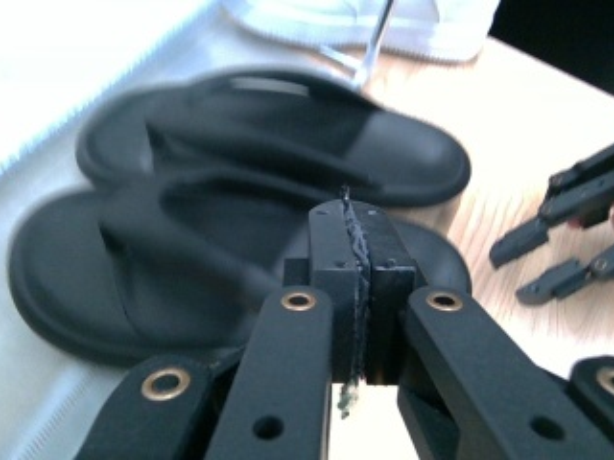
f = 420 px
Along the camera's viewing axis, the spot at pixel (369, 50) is 0.38 metres out.
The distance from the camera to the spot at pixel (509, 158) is 0.39 metres.
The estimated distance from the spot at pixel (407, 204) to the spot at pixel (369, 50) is 0.17 metres.
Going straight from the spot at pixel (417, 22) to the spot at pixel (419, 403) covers 0.40 metres.
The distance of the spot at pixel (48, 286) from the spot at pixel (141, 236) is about 0.06 metres.
